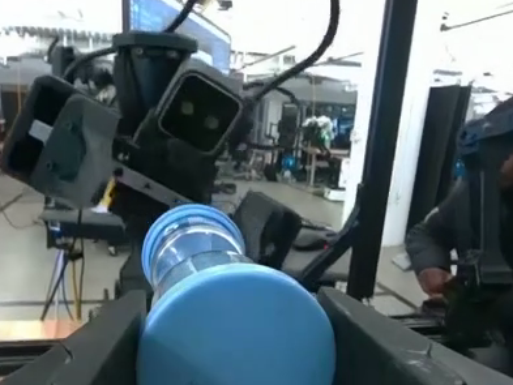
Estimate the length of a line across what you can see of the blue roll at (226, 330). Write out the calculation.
Real size ≈ 4.0 cm
Opposite edges: (145, 327), (333, 336)
Size in pixels = √((333 − 145)² + (336 − 327)²) = 188 px
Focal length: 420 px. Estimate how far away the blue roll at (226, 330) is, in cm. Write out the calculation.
Distance from the camera = focal length × real size / size in pixels = 420 × 4.0 / 188 = 8.9 cm
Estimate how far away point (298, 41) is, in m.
4.873
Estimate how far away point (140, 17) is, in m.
0.881
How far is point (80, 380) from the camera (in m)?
0.063
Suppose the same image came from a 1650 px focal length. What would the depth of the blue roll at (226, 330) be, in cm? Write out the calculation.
Distance from the camera = focal length × real size / size in pixels = 1650 × 4.0 / 188 = 35.1 cm
